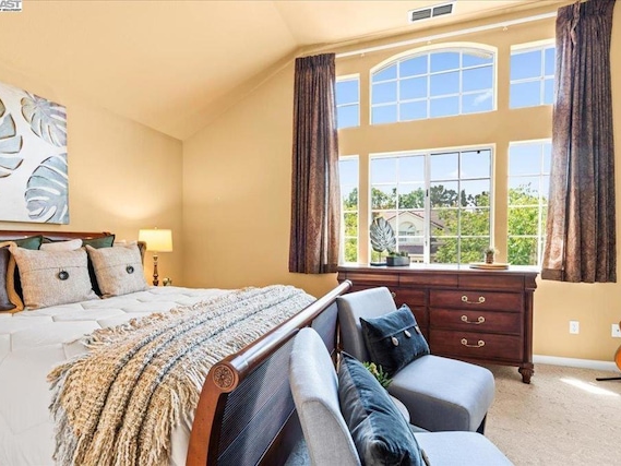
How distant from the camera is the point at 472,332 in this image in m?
2.86

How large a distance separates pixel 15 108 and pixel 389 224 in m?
3.28

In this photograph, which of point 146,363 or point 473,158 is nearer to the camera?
point 146,363

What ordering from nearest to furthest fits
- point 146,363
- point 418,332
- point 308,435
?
point 308,435, point 146,363, point 418,332

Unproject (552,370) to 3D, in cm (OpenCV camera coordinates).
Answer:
(211, 120, 299)

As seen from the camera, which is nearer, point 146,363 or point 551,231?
point 146,363

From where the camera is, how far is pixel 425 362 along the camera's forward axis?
2.01m

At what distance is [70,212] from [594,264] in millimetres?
4483

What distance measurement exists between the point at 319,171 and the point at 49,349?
110 inches

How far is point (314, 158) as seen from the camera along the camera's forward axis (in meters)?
3.59

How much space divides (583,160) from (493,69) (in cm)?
121

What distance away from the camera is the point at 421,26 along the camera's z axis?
11.0 ft

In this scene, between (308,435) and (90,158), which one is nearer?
(308,435)

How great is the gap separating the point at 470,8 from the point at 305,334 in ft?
11.2

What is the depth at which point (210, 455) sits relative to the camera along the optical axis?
3.05ft

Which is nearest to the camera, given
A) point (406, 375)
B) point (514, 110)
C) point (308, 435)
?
point (308, 435)

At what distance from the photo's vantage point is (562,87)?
2978mm

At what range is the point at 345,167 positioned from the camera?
12.5 ft

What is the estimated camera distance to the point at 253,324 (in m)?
1.53

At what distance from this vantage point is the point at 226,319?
5.13 ft

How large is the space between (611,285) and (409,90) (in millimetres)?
2594

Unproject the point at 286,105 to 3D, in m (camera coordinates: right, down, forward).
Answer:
(-0.28, -1.48, 3.86)

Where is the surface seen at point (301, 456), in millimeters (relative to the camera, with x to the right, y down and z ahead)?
(-49, 1214, 1815)
